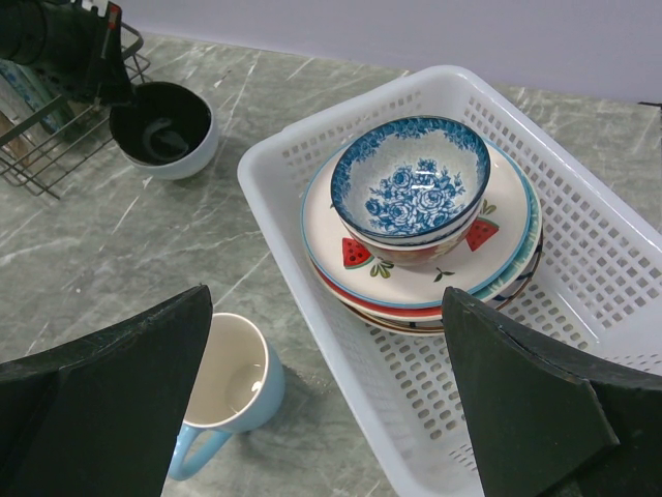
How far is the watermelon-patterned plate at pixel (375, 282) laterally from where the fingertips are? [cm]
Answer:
right: 3.6
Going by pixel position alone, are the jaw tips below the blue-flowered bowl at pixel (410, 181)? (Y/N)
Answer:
Y
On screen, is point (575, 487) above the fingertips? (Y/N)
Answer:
N
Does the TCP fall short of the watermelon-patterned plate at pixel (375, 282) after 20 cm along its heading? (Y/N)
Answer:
N
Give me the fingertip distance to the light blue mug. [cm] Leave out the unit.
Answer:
28.0
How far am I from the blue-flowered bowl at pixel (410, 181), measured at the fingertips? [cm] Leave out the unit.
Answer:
22.7
